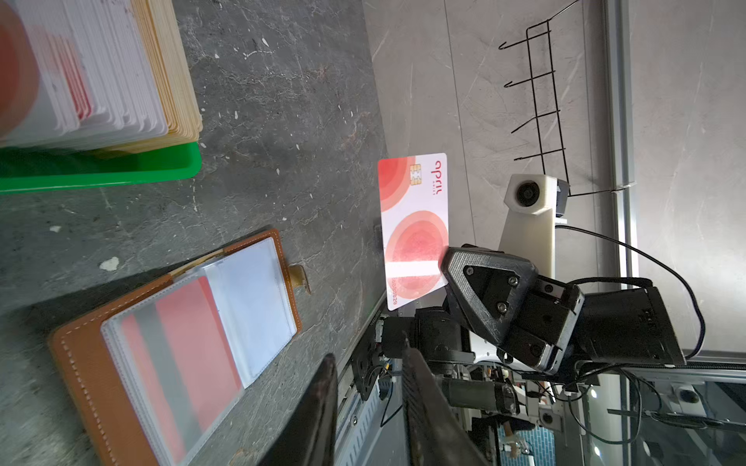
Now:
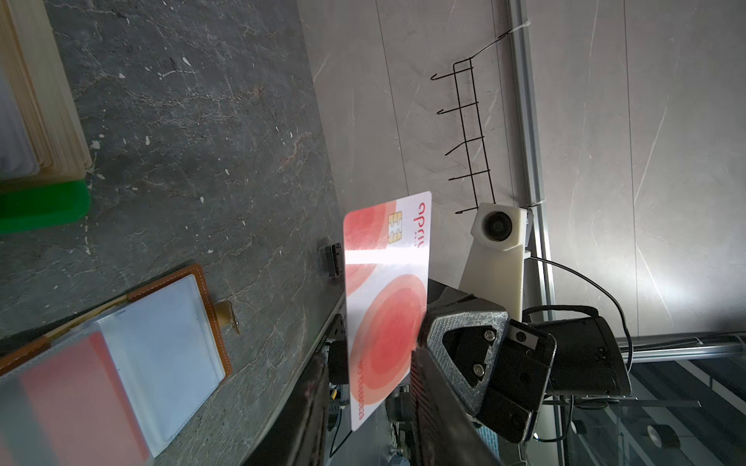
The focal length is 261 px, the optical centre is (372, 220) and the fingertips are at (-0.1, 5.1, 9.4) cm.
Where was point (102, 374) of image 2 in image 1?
[208, 312]
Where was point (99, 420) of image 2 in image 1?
[207, 349]
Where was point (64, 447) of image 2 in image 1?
[185, 364]
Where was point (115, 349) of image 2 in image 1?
[217, 293]
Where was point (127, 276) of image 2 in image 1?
[223, 233]
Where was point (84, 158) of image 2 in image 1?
[197, 122]
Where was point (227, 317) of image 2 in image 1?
[299, 279]
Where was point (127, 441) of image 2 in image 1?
[226, 370]
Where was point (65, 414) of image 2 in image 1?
[185, 338]
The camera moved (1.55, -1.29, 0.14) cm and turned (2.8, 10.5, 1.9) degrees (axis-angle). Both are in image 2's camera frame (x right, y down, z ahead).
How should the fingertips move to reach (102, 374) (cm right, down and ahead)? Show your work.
Match in image 1: (208, 312)
Lens distortion: small
Corrected for the turn = (208, 312) rotated by (-2.8, -10.5, -1.9) degrees = (131, 349)
Parallax in x = 131 - 102 = 29 px
Pixels from centre = 131 - 372 = -241 px
Depth = (focal length * move right - pixels from centre * move ahead) / parallax = (261 * 1.55 - (-241) * 0.14) / 29 = (404.55 - (-33.74)) / 29 = 438.29 / 29 = 15.1 cm
Right of the camera ≈ -15.6 cm
Down from the camera ≈ 8.4 cm
From the fingertips = (right, down, depth) - fingertips = (-15.6, 8.4, 15.1) - (-0.1, 5.1, 9.4) = (-15.5, 3.3, 5.7) cm
Would closing now pinch that exact spot? no
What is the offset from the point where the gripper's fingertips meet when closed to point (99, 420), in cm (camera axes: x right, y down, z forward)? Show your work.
Match in image 1: (207, 349)
Lens distortion: small
Corrected for the turn = (207, 349) rotated by (-2.8, -10.5, -1.9) degrees = (130, 394)
Parallax in x = 130 - 99 = 31 px
Pixels from centre = 130 - 372 = -242 px
Depth = (focal length * move right - pixels from centre * move ahead) / parallax = (261 * 1.55 - (-242) * 0.14) / 31 = (404.55 - (-33.88)) / 31 = 438.43 / 31 = 14.1 cm
Right of the camera ≈ -14.7 cm
Down from the camera ≈ 10.1 cm
From the fingertips = (right, down, depth) - fingertips = (-14.7, 10.1, 14.1) - (-0.1, 5.1, 9.4) = (-14.6, 5.0, 4.7) cm
Would closing now pinch that exact spot? no
